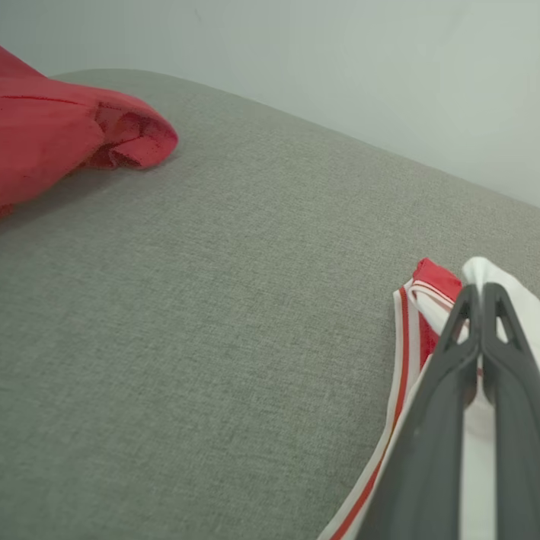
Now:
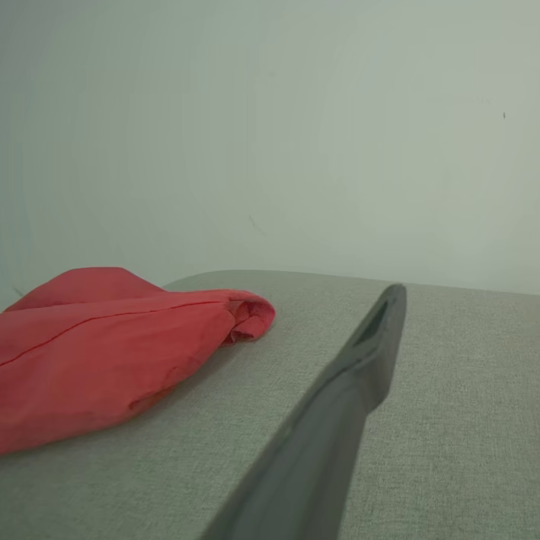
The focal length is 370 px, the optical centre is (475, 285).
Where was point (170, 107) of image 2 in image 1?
out of view
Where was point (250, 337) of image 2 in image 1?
[137, 164]
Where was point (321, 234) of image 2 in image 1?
[283, 57]
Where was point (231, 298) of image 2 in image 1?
[102, 104]
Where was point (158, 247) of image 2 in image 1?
[77, 26]
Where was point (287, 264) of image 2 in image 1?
[238, 86]
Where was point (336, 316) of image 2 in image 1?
[265, 165]
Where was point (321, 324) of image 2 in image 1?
[242, 170]
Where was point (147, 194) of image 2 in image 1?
out of view
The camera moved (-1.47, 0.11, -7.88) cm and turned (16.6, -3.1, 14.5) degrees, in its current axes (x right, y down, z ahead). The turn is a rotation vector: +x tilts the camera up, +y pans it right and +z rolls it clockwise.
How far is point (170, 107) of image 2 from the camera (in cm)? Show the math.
In image 1: out of view, so can't triangulate
Depth by eye ≈ 56.9 cm
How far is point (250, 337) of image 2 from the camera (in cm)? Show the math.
In image 1: (137, 164)
Lens distortion: too large to triangulate
Depth by eye ≈ 34.2 cm
